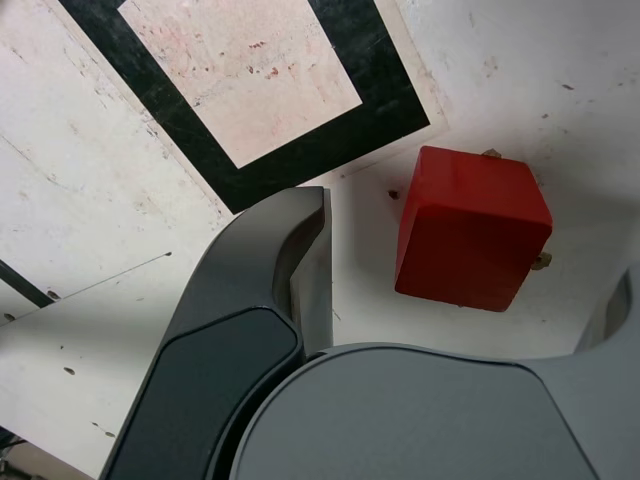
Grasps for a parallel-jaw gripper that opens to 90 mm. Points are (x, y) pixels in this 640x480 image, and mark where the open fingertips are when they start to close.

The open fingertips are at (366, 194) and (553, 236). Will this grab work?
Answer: Yes

